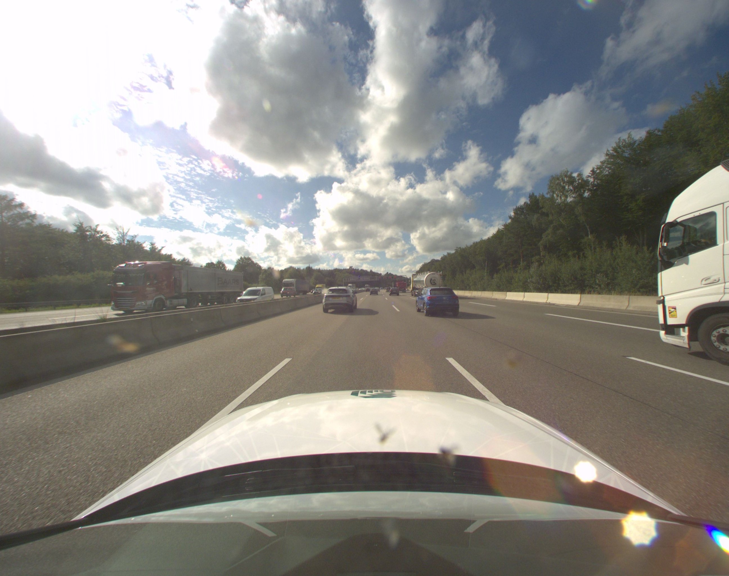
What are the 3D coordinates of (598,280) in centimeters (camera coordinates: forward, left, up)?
(3860, -3239, 79)

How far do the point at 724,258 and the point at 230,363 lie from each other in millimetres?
9606

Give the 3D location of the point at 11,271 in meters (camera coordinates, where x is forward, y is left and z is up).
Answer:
(38.73, 50.87, 2.04)

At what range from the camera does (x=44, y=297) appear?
2866 centimetres

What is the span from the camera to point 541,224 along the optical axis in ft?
177

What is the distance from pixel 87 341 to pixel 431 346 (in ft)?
25.8

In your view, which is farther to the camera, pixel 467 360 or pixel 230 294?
pixel 230 294

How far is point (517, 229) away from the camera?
62865 mm

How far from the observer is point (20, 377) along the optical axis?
15.5 ft

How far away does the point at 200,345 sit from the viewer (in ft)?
25.4

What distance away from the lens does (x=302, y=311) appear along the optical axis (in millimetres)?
18968

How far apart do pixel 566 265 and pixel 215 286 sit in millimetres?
51630

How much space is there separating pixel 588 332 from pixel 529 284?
1948 inches

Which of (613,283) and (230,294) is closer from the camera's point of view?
(230,294)

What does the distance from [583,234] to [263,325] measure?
5777 centimetres

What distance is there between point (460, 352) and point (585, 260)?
163 feet

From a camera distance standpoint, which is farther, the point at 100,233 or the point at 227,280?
the point at 100,233

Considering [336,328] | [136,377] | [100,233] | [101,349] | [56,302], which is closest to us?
[136,377]

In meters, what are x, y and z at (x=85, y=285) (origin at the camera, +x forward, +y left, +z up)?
(33.13, 34.51, 0.05)

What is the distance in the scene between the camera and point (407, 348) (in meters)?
6.79

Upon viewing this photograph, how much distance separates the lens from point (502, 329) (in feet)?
31.4

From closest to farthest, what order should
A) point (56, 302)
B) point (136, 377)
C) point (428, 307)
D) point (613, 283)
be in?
point (136, 377) → point (428, 307) → point (56, 302) → point (613, 283)

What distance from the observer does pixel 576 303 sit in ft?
62.2
